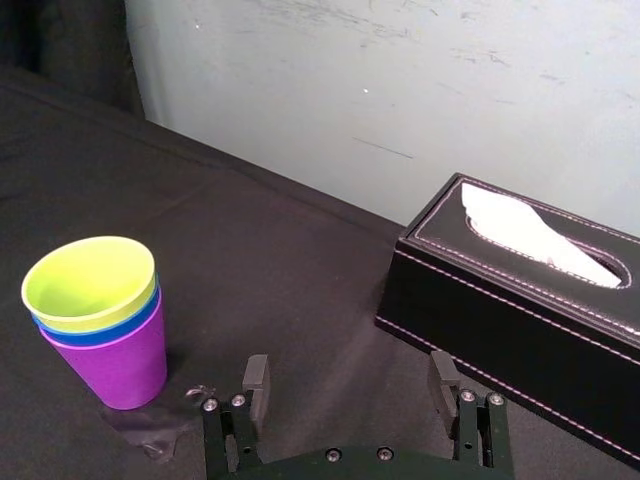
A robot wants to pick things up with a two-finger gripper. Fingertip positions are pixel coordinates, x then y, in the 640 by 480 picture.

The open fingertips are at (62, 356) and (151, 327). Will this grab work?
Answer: No

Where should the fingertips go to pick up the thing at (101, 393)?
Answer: [[18, 342], [177, 282]]

